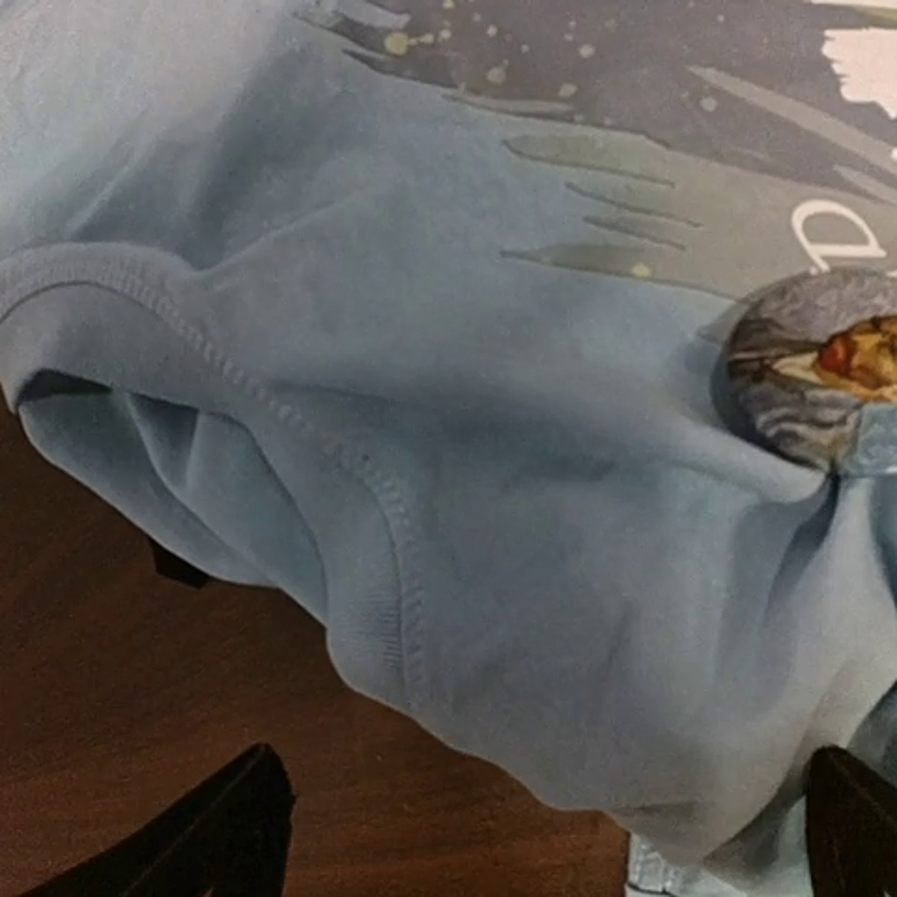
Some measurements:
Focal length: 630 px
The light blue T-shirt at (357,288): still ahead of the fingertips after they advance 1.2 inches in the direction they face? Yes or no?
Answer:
Yes
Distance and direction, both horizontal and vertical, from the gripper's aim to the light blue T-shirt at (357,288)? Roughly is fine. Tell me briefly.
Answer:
Move 1 inch to the left and 3 inches up.
